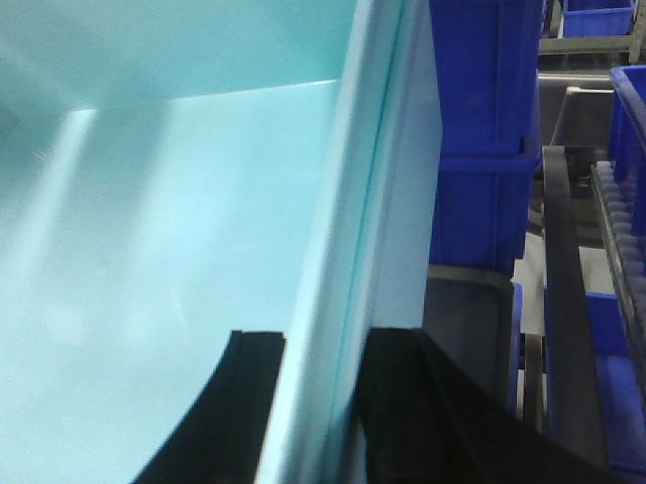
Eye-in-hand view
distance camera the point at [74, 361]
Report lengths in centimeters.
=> 24.5 centimeters
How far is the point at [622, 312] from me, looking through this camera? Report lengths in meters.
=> 0.584 meters
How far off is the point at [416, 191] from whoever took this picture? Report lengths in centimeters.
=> 21.1 centimeters
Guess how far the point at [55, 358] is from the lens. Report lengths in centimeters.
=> 24.8 centimeters
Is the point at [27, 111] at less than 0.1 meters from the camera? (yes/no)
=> no
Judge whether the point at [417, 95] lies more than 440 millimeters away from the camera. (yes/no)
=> no
